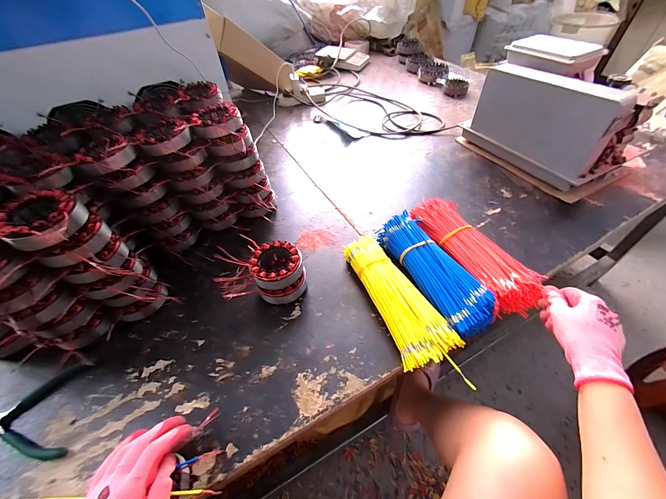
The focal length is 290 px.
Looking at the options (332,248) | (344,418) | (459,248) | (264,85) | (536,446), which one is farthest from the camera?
(264,85)

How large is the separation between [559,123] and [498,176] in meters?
0.153

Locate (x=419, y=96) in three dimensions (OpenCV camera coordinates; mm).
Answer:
(316, -556, 1047)

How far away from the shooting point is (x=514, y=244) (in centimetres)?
56.2

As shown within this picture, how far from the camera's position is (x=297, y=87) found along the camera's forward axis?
1.015m

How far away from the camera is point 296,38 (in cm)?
138.6

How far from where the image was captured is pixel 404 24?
4.883 ft

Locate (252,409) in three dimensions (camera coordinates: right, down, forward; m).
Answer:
(-0.111, 0.219, 0.394)

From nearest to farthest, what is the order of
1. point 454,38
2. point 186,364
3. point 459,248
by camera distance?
point 186,364 < point 459,248 < point 454,38

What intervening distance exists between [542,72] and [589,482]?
0.736m

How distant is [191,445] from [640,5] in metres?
3.048

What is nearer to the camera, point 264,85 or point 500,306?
point 500,306

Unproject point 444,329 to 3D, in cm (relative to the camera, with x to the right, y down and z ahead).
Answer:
(16.0, 11.4, 41.1)

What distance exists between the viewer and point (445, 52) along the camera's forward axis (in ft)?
5.649

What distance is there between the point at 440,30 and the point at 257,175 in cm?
171.3

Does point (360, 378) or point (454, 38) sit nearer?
point (360, 378)

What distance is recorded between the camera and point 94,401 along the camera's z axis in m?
0.420

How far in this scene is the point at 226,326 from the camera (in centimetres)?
48.8

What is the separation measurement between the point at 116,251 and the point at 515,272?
0.616 metres

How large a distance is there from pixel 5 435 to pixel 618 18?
3218 millimetres

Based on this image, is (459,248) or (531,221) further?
(531,221)

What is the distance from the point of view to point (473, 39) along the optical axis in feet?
5.782

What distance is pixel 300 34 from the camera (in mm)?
1383
